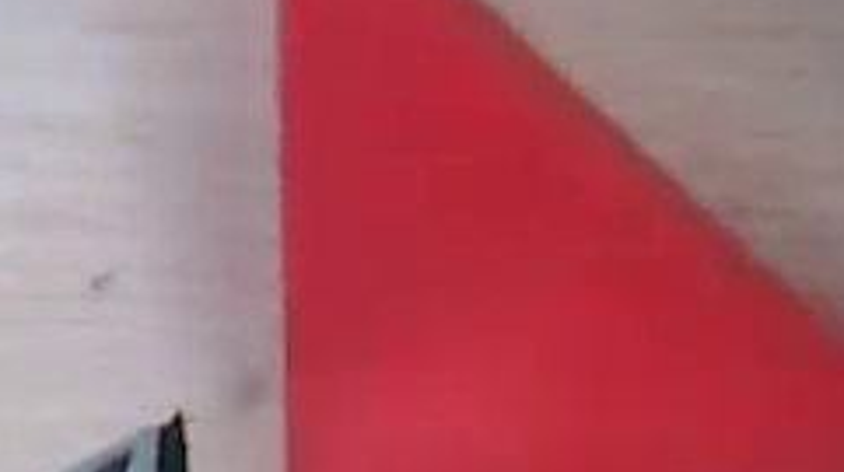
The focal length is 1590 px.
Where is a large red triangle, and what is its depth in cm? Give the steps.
Position in the image: (499, 368)
Edges: (280, 325), (833, 317)
Size in the image = sqrt((833 - 280)**2 + (325 - 317)**2) = 553 px
True size ~ 4.0 cm
Distance from the camera = focal length * true size / size in the image = 1590 * 4.0 / 553 = 11.5 cm
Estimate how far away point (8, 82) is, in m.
0.111
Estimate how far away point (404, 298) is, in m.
0.111
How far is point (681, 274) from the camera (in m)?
0.109
